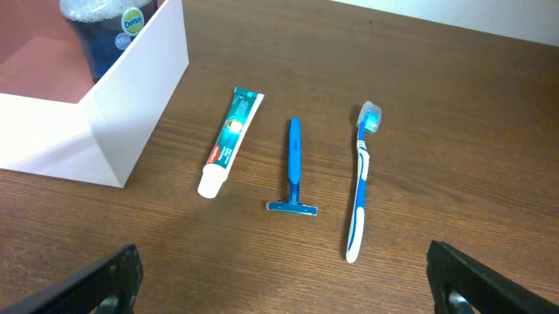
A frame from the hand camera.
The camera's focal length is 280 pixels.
Q1. Robot, how far are your fingertips from the long blue handle at (293, 158)? Tell me briefly.
A1. 17.3cm away.

Q2. What's the approach distance from the fingertips to the toothbrush at (371, 112)? Tell me briefly.
A2. Around 24.3cm forward.

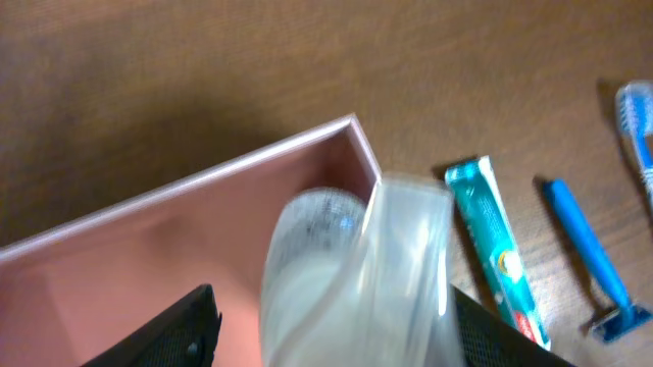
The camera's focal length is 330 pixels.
Q3. Robot, how far are your fingertips from the long blue handle at (558, 195)? Tell me briefly.
A3. 21.3cm away.

Q4. What's the approach distance from the fingertips to the toothbrush at (634, 101)? Tell me briefly.
A4. Around 17.9cm forward.

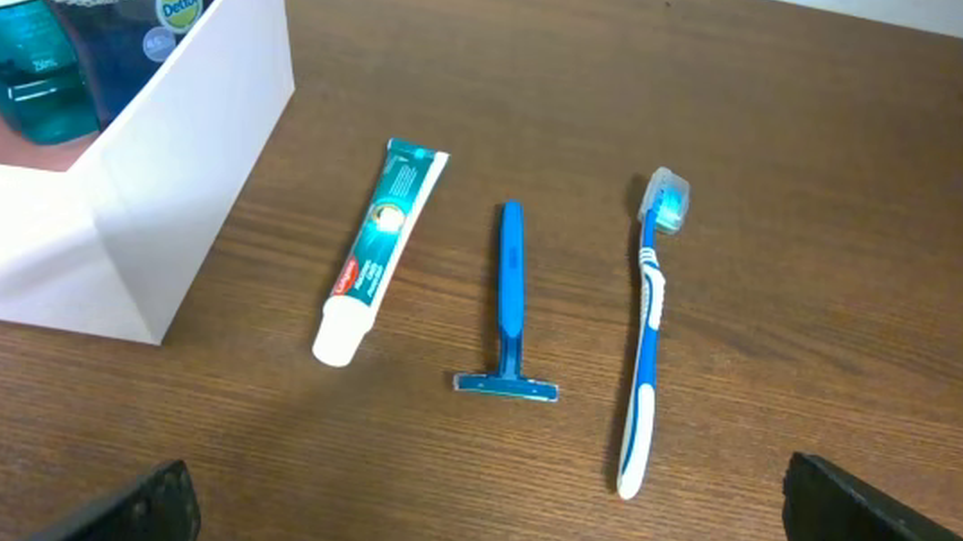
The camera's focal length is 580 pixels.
Q5. Robot, how far are your fingertips from the teal bottle? Tell me briefly.
A5. 30.1cm away.

Q6. What's the approach distance from the fingertips to the toothbrush at (666, 197)? Tell me briefly.
A6. Around 23.8cm forward.

